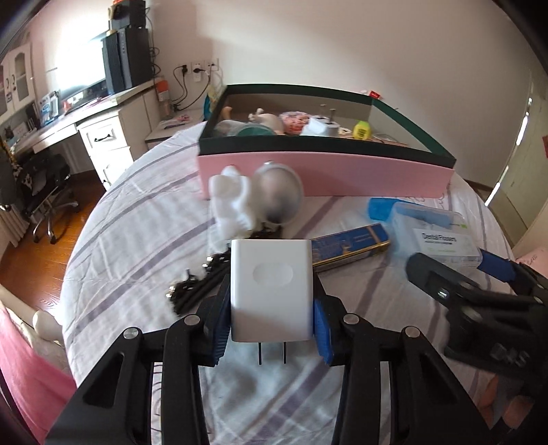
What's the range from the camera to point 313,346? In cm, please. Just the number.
10.0
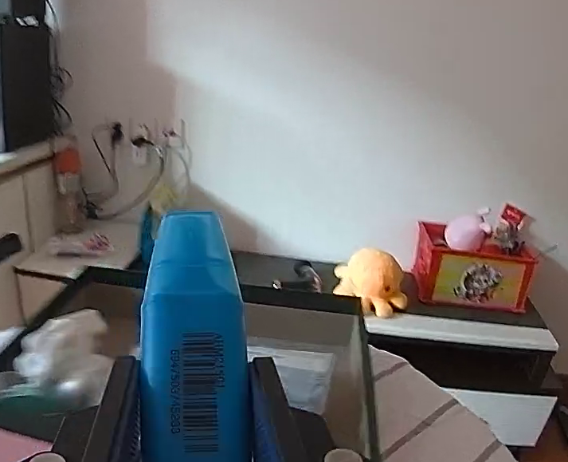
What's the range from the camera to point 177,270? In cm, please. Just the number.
11.9
